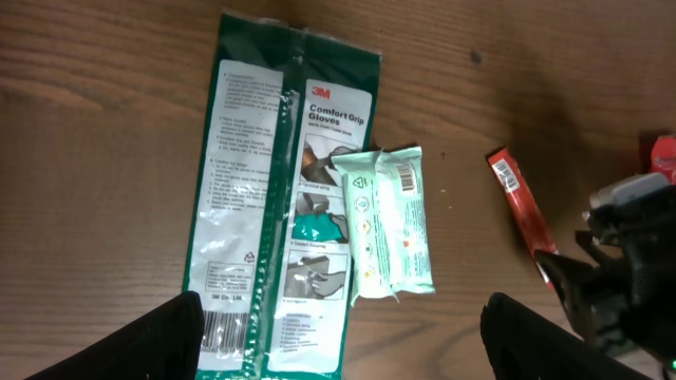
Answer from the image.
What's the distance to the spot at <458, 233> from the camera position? approximately 34 cm
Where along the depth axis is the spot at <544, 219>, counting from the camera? approximately 36 cm
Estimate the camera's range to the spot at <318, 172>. approximately 28 cm
